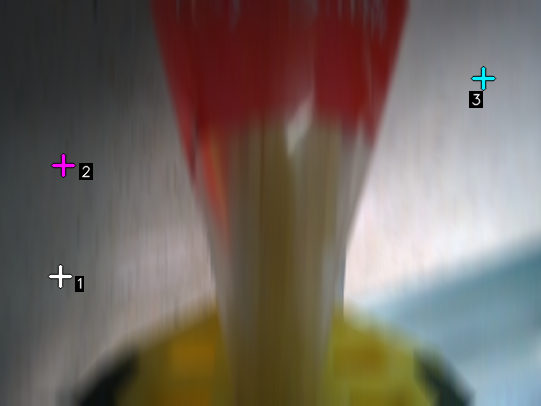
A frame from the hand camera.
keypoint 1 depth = 164 mm
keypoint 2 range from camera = 150 mm
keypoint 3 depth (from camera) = 190 mm
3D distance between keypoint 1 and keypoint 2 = 57 mm
